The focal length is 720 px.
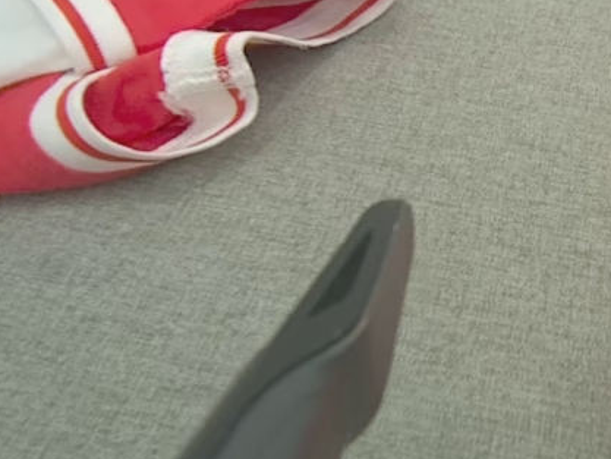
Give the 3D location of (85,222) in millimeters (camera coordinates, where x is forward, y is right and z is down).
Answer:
(199, -51, -2)

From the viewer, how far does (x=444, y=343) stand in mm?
160

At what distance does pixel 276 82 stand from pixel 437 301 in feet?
0.302

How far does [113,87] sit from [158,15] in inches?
1.02

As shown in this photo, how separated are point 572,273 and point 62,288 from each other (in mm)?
118

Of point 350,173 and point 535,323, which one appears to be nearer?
point 535,323

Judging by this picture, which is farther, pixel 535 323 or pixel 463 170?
pixel 463 170

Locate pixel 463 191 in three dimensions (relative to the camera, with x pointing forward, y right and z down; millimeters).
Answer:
(186, 41, -10)

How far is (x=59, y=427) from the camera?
0.166 m

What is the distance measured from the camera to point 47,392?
171 mm

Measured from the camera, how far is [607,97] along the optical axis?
0.203 meters

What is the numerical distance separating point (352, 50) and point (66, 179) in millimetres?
89

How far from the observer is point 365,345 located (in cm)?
8.8

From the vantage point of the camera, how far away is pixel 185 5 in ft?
0.699

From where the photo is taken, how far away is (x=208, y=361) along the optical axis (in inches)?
6.64

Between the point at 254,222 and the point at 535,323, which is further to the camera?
the point at 254,222

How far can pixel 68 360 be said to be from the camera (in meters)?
0.175

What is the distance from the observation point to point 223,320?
0.571ft

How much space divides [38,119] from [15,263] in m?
0.034

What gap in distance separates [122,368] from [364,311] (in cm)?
9.6

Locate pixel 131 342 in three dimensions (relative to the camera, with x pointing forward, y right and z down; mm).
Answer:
(175, -36, 24)
